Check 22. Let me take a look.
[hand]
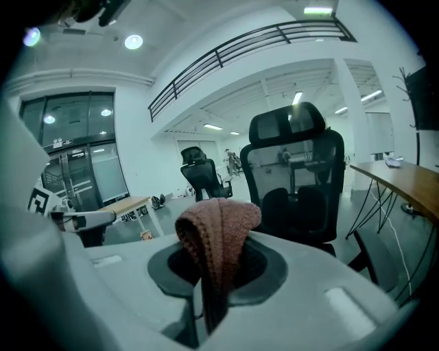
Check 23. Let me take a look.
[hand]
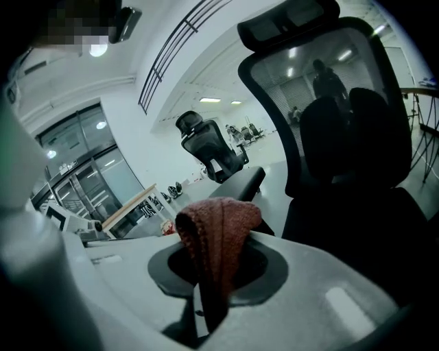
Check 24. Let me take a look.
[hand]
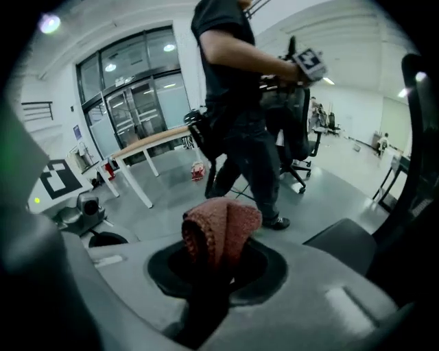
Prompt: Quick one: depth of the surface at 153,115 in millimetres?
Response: 2502 millimeters

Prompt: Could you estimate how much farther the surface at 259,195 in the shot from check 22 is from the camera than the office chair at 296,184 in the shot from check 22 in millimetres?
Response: 106 millimeters

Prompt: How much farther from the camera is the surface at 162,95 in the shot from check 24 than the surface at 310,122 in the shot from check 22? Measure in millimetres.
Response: 1994 millimeters

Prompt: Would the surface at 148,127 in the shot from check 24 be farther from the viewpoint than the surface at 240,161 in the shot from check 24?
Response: yes

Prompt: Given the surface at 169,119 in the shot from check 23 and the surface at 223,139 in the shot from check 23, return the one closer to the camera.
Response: the surface at 223,139 in the shot from check 23

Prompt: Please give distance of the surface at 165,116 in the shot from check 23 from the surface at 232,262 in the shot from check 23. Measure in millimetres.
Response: 3909 millimeters

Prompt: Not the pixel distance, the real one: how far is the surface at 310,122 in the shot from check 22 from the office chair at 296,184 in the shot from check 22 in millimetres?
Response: 276 millimeters

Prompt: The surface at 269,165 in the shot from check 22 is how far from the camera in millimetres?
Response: 481 millimeters

